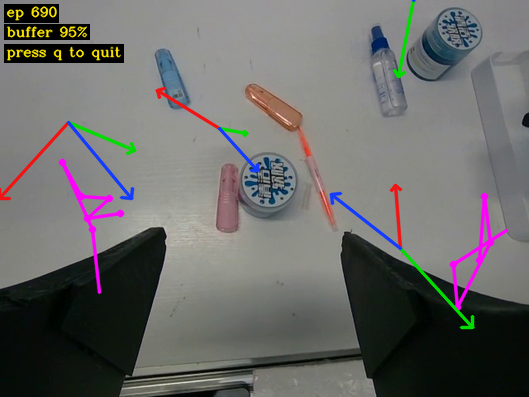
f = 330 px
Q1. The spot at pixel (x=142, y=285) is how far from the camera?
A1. 12.3 cm.

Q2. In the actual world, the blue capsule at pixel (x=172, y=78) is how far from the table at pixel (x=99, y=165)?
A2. It's about 14.2 cm.

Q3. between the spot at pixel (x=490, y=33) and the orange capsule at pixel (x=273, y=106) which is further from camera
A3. It's the spot at pixel (x=490, y=33).

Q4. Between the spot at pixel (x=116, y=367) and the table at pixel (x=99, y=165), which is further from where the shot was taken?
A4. My answer is the table at pixel (x=99, y=165).

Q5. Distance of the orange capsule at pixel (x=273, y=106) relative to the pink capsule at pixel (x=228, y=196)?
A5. That's roughly 13.3 cm.

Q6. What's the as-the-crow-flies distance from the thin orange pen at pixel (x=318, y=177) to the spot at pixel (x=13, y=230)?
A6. roughly 37.1 cm

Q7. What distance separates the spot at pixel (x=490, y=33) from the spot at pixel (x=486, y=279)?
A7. It comes to 37.1 cm.

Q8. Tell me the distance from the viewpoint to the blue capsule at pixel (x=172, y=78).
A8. Roughly 41.3 cm.

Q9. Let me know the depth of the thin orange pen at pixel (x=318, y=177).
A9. About 42.1 cm.

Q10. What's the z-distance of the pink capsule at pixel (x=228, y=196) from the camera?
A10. 39.5 cm from the camera.

